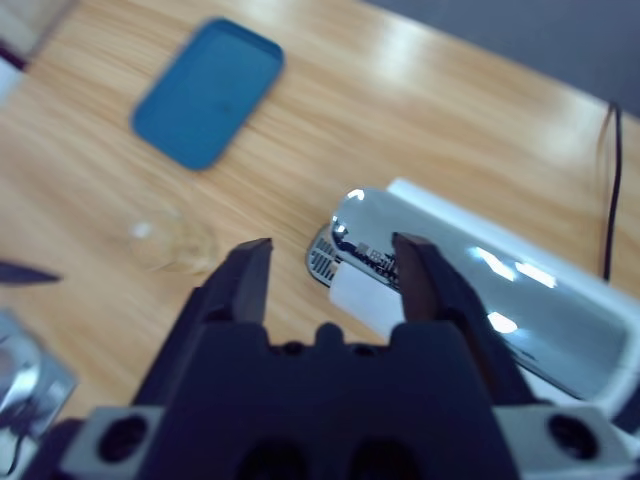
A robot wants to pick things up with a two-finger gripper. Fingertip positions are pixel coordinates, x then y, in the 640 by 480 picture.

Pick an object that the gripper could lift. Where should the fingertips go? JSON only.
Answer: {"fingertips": [[159, 278], [182, 212]]}

